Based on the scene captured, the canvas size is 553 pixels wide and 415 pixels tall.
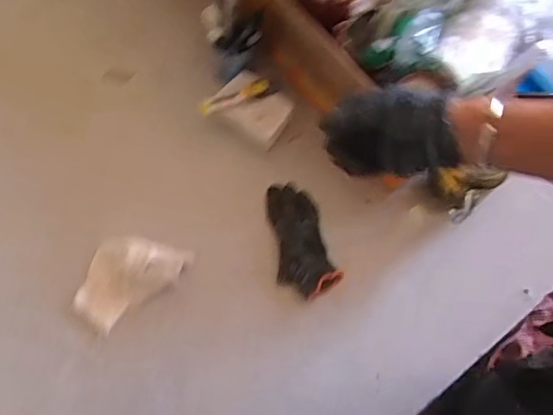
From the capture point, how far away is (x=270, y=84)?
2.689ft

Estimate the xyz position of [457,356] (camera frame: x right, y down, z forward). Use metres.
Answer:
(0.252, 0.209, 0.755)

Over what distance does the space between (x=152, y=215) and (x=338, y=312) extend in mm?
322

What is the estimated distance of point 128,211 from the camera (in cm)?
81.8

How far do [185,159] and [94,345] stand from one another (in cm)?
30.6

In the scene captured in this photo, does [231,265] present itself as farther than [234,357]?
Yes

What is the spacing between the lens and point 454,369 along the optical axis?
29.40 inches

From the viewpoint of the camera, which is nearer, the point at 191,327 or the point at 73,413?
the point at 73,413

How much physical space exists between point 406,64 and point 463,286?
337 mm

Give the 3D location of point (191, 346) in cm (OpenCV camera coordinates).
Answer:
(-12.3, 20.2, 75.9)

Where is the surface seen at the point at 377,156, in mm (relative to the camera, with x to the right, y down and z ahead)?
(100, -51, 534)

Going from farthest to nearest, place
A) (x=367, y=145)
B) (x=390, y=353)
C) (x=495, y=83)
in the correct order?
(x=390, y=353), (x=495, y=83), (x=367, y=145)

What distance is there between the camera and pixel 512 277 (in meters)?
0.795

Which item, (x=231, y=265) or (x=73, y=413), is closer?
(x=73, y=413)

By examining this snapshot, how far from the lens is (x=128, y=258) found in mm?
740

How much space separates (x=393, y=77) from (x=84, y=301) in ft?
1.729

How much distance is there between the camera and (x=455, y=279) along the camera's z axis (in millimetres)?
801

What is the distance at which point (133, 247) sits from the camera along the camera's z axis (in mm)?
745

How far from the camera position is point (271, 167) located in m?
0.828

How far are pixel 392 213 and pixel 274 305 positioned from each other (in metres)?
0.231

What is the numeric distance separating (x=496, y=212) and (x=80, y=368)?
64.5cm

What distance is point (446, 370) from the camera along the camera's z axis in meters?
0.747

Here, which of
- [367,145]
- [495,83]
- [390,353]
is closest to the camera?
[367,145]
